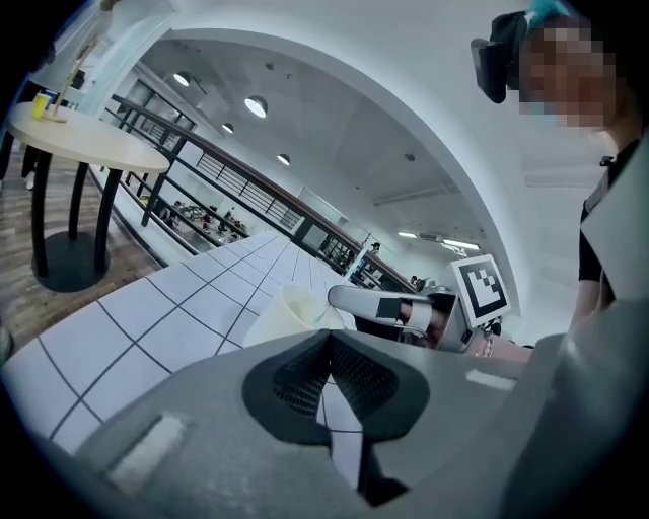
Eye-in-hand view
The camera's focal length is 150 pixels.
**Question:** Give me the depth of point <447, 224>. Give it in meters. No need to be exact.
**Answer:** 3.83 m

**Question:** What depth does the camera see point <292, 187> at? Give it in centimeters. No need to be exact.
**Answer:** 521 cm

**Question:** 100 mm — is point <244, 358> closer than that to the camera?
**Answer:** yes

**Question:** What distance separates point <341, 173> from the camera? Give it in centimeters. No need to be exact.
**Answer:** 505 cm

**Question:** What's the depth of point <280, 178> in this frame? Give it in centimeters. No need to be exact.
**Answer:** 509 cm

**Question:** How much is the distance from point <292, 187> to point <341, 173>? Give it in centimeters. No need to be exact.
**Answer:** 182 cm

